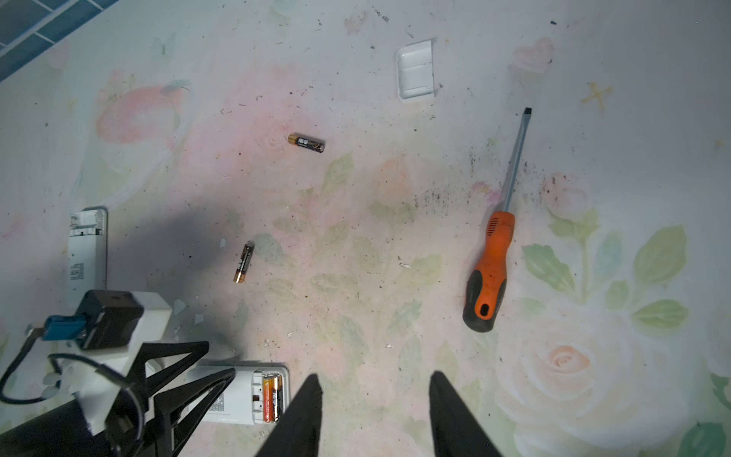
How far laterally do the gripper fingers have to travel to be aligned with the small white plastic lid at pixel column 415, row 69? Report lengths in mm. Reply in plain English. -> To line the gripper up with the small white plastic lid at pixel column 415, row 69, it needs to move 50 mm right.
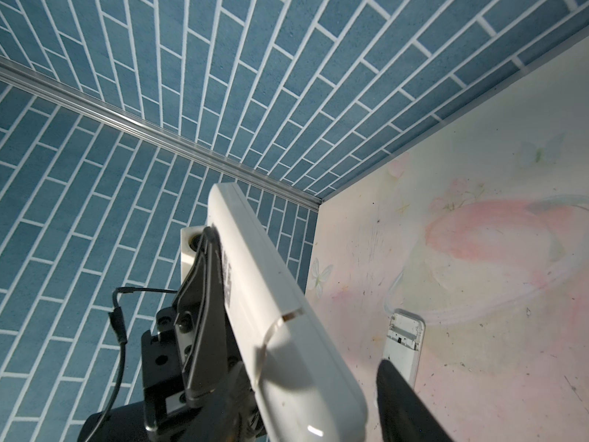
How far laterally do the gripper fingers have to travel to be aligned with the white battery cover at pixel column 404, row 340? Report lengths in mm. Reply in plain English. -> To line the gripper up with the white battery cover at pixel column 404, row 340, it needs to move 138 mm right.
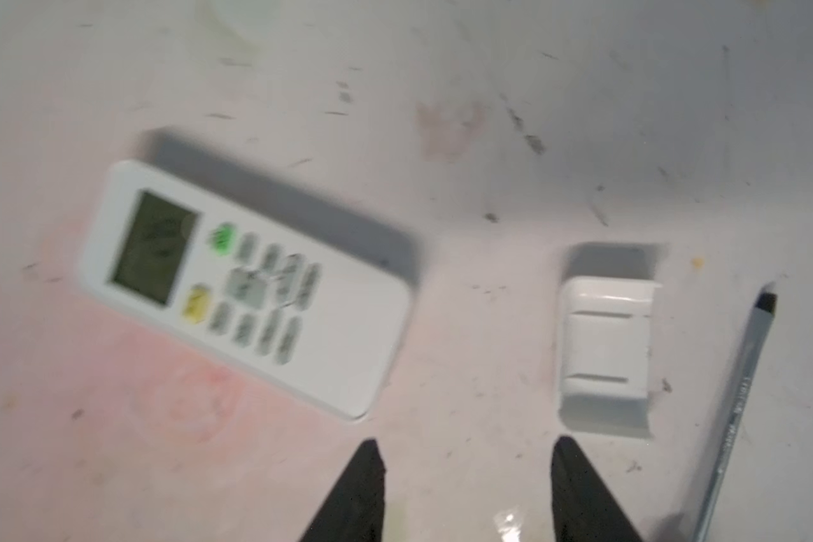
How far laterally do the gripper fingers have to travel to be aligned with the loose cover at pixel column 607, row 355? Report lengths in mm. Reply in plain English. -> To line the gripper up with the loose cover at pixel column 607, row 355, it needs to move 59 mm right.
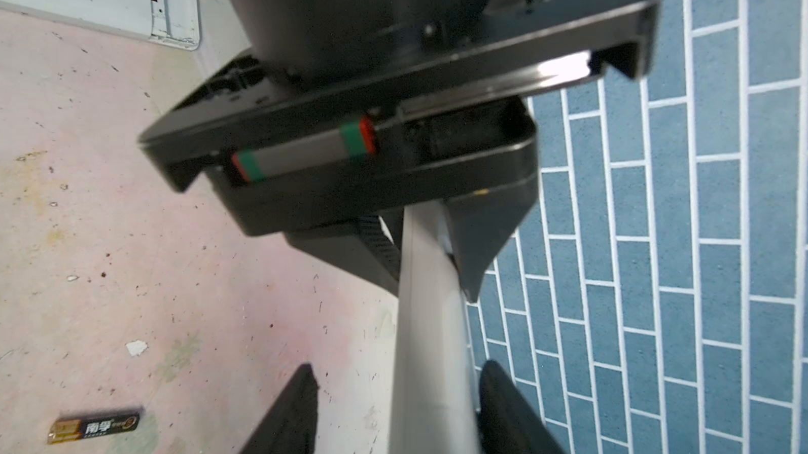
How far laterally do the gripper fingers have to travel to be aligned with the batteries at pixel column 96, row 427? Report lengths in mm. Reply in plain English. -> To line the gripper up with the batteries at pixel column 96, row 427, it needs to move 181 mm left.
